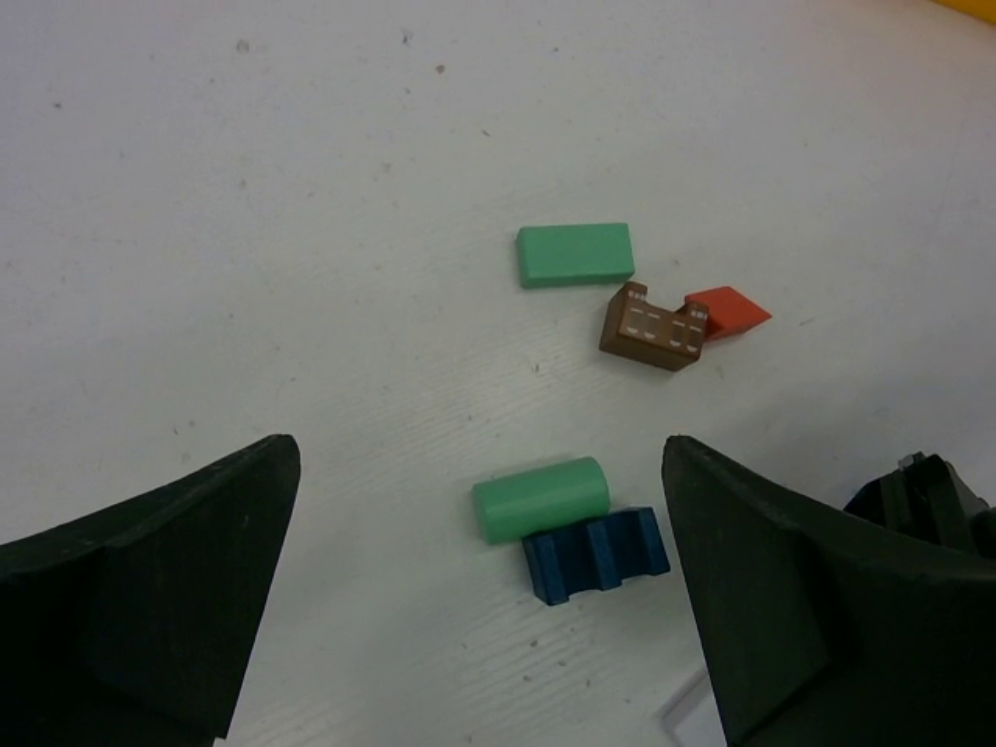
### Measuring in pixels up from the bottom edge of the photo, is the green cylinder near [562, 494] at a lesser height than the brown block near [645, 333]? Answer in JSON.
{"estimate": "yes"}

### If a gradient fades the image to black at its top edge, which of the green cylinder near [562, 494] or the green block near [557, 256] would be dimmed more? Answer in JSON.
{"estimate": "the green block"}

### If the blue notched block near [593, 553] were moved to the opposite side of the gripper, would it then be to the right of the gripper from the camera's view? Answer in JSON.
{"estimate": "no"}

